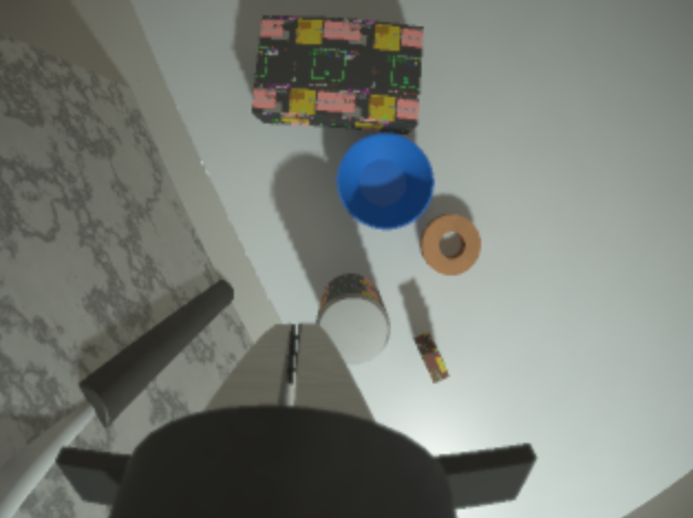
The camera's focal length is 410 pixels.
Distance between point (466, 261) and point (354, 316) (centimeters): 16.8
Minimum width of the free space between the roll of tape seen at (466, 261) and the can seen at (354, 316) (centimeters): 6.6
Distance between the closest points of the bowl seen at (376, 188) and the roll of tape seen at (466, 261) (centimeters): 2.6
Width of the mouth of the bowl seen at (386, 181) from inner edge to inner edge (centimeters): 10.2
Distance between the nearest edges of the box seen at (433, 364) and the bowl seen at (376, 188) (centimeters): 13.9
